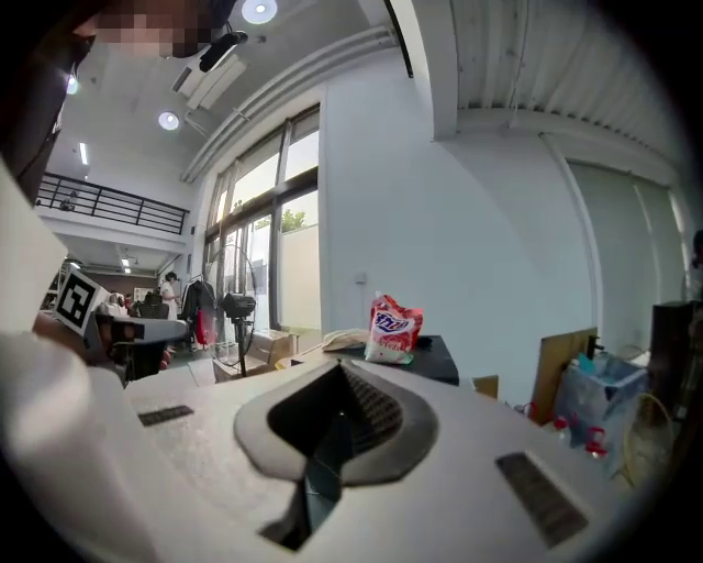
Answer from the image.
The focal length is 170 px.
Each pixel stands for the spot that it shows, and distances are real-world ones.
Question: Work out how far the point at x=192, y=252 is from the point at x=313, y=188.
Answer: Taking depth into account, the point at x=192, y=252 and the point at x=313, y=188 are 3.27 meters apart.

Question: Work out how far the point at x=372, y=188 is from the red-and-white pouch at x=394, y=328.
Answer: Taking depth into account, the point at x=372, y=188 and the red-and-white pouch at x=394, y=328 are 1.21 meters apart.

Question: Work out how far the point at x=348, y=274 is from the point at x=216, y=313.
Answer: Taking depth into account, the point at x=348, y=274 and the point at x=216, y=313 are 2.94 meters apart.

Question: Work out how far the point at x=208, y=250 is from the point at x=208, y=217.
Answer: Taking depth into account, the point at x=208, y=250 and the point at x=208, y=217 are 0.88 meters apart.

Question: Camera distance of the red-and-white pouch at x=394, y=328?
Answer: Looking through the camera, the red-and-white pouch at x=394, y=328 is about 0.57 meters away.

